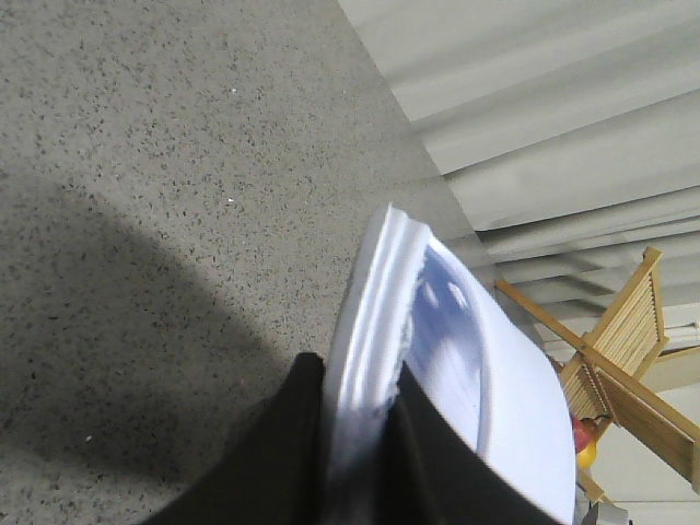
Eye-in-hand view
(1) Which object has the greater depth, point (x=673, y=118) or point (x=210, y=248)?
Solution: Point (x=673, y=118).
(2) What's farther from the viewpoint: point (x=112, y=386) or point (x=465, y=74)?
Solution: Point (x=465, y=74).
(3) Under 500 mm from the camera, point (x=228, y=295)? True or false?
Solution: True.
